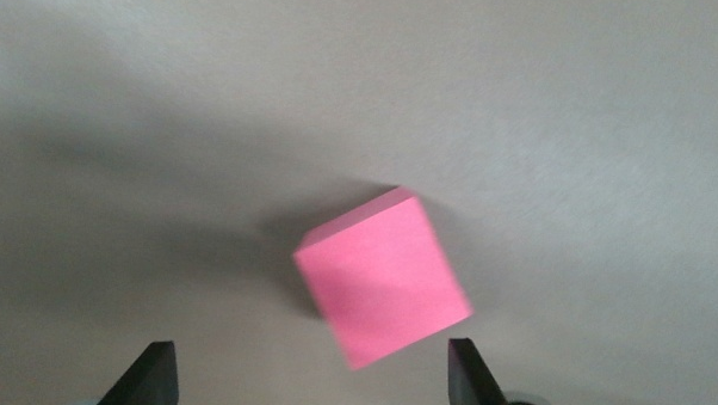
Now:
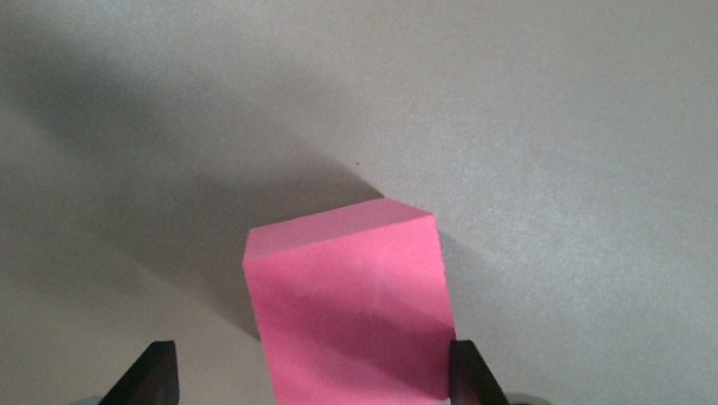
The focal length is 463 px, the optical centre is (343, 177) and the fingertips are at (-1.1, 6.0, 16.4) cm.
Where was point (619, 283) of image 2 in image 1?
[588, 187]
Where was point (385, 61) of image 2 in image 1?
[362, 76]
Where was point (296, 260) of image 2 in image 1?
[329, 246]
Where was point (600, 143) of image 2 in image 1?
[540, 87]
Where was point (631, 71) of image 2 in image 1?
[547, 26]
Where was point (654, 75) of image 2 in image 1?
[566, 25]
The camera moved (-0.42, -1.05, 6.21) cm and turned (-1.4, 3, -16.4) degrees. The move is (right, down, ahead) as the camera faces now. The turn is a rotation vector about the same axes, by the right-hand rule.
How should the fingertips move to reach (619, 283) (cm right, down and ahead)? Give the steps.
Match in image 1: (588, 187)
Lens distortion: small
Corrected for the turn = (588, 187) rotated by (1.4, -3, 16.4) degrees = (547, 239)
Parallax in x = 547 − 619 = -72 px
Pixels from centre = 547 − 343 = 204 px
Depth = (focal length × move right − pixels from centre × move ahead) / parallax = (463 × (-0.42) − 204 × 6.21) / (-72) = (-194.46 − 1266.84) / (-72) = -1461.3 / (-72) = 20.3 cm
Right of the camera = (x − centre x) × depth / focal length = (619 − 343) × 20.3 / 463 = 12.1 cm
Down from the camera = (y − centre y) × depth / focal length = (283 − 177) × 20.3 / 463 = 4.6 cm
From the fingertips = (right, down, depth) − fingertips = (12.1, 4.6, 20.3) − (-1.1, 6.0, 16.4) = (13.2, -1.4, 3.9) cm
Is that point where the fingertips would close? no
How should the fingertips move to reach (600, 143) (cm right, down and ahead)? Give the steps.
Match in image 1: (540, 87)
Lens distortion: small
Corrected for the turn = (540, 87) rotated by (1.4, -3, 16.4) degrees = (531, 132)
Parallax in x = 531 − 600 = -69 px
Pixels from centre = 531 − 343 = 188 px
Depth = (focal length × move right − pixels from centre × move ahead) / parallax = (463 × (-0.42) − 188 × 6.21) / (-69) = (-194.46 − 1167.48) / (-69) = -1361.94 / (-69) = 19.7 cm
Right of the camera = (x − centre x) × depth / focal length = (600 − 343) × 19.7 / 463 = 10.9 cm
Down from the camera = (y − centre y) × depth / focal length = (143 − 177) × 19.7 / 463 = -1.4 cm
From the fingertips = (right, down, depth) − fingertips = (10.9, -1.4, 19.7) − (-1.1, 6.0, 16.4) = (12.0, -7.4, 3.3) cm
Is that point where the fingertips would close? no
